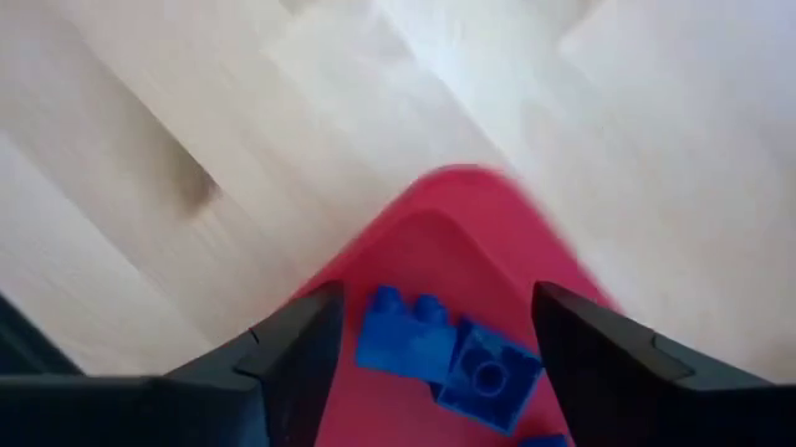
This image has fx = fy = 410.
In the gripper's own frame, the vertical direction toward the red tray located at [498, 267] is down.
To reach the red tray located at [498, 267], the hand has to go right.
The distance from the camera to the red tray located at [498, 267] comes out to 0.17 meters.
